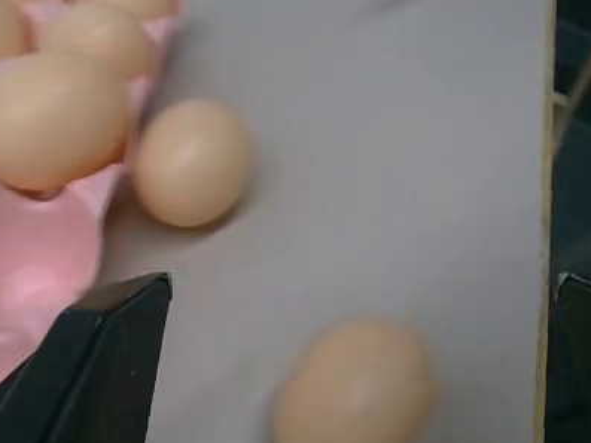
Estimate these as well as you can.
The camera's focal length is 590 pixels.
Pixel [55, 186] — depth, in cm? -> 17.9 cm
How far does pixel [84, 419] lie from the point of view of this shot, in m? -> 0.065 m
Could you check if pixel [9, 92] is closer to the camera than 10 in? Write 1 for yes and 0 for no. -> 1
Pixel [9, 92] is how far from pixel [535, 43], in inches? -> 9.8 in
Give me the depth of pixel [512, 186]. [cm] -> 23.4 cm
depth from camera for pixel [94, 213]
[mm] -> 167 mm
